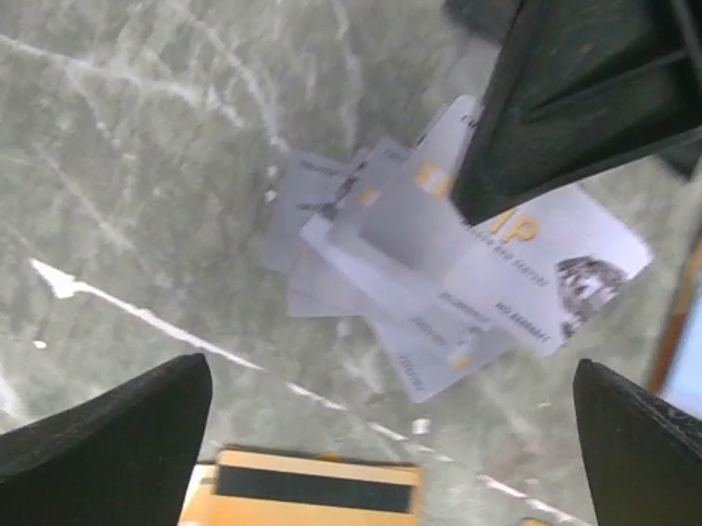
**Report the point-to-point distance between pixel (433,23) and pixel (121,36).
1. 0.080 metres 2. 0.135 metres**
2. 0.135 metres

**From this vantage point, how far off is pixel (599,194)?
1. 0.207 metres 2. 0.307 metres**
2. 0.307 metres

**In this picture, how far from the camera is pixel (133,26)?
1. 0.139 metres 2. 0.285 metres**
2. 0.285 metres

**Give me the depth of pixel (121,36).
1. 0.285 metres 2. 0.502 metres**
1. 0.285 metres

**Calculate the distance from pixel (133,26) to pixel (477,41).
1. 0.151 metres 2. 0.291 metres**
1. 0.151 metres

**How far back from the lens is pixel (433,23)?
1. 0.549 metres 2. 0.302 metres**
2. 0.302 metres

**What distance is there between pixel (555,114) and pixel (599,194)?
1. 0.133 metres 2. 0.252 metres**
1. 0.133 metres

